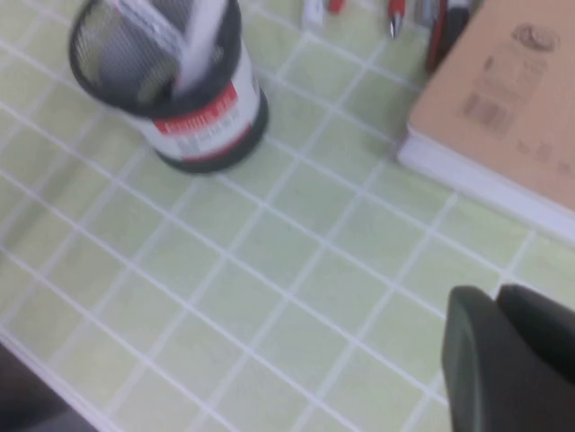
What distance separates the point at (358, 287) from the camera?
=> Roughly 31.8 cm.
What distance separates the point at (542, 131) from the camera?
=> Roughly 29.7 cm.
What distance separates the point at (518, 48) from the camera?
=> Roughly 31.0 cm.
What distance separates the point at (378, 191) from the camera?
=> Roughly 33.3 cm.
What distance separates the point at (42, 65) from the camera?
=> Roughly 40.3 cm.
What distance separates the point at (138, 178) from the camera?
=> Roughly 36.3 cm.
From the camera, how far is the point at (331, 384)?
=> It's 30.5 cm away.
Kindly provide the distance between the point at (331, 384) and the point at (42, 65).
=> About 30.6 cm, straight-line.
